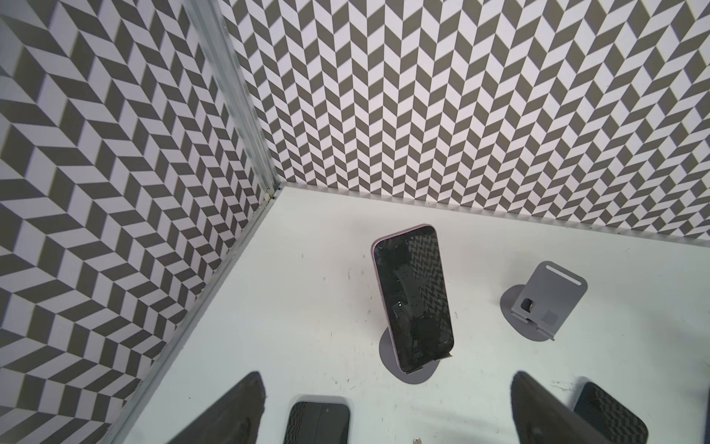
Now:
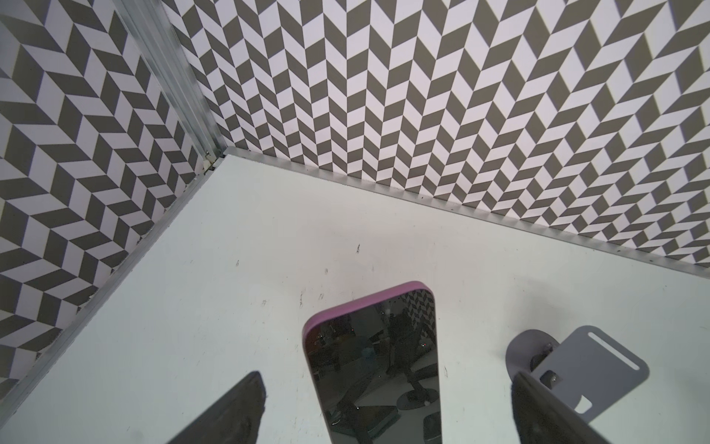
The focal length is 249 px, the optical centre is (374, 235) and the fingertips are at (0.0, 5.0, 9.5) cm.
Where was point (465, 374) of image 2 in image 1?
[471, 315]
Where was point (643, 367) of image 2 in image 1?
[583, 283]
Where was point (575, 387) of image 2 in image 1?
[544, 306]
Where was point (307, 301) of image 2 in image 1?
[353, 276]
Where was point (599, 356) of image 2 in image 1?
[555, 280]
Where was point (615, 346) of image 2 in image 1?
[564, 271]
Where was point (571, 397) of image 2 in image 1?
[542, 313]
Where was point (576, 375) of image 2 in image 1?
[543, 297]
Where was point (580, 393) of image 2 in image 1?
[547, 309]
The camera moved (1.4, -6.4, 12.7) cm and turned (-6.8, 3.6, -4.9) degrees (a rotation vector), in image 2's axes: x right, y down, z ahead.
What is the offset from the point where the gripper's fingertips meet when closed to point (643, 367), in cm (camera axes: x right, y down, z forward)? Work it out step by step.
Match in image 1: (583, 283)
Lens distortion: small
Without the rotation = (583, 283) rotated by (6.8, -3.6, 4.9) degrees = (551, 267)
Shift in y = 267 − 367 = -100 px
Pixels from centre = 267 − 235 = 32 px
Depth = (focal length × move down − pixels from centre × move ahead) / shift = (249 × (-6.4) − 32 × 12.7) / (-100) = (-1593.6 − 406.4) / (-100) = -2000 / (-100) = 20.0 cm
Right of the camera ≈ 21.7 cm
Down from the camera ≈ 10.0 cm
Offset = (right, down, depth) − fingertips = (21.7, 10.0, 20.0) − (0.0, 5.0, 9.5) = (21.7, 5.0, 10.5) cm
Would closing now pinch that exact spot? no
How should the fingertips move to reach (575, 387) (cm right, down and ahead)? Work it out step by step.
Match in image 1: (544, 306)
Lens distortion: small
Without the rotation = (544, 306) rotated by (6.8, -3.6, 4.9) degrees = (513, 285)
Shift in y = 285 − 387 = -102 px
Pixels from centre = 285 − 235 = 50 px
Depth = (focal length × move down − pixels from centre × move ahead) / shift = (249 × (-6.4) − 50 × 12.7) / (-102) = (-1593.6 − 635) / (-102) = -2228.6 / (-102) = 21.8 cm
Right of the camera ≈ 17.6 cm
Down from the camera ≈ 12.4 cm
Offset = (right, down, depth) − fingertips = (17.6, 12.4, 21.8) − (0.0, 5.0, 9.5) = (17.6, 7.4, 12.3) cm
Would closing now pinch that exact spot? no
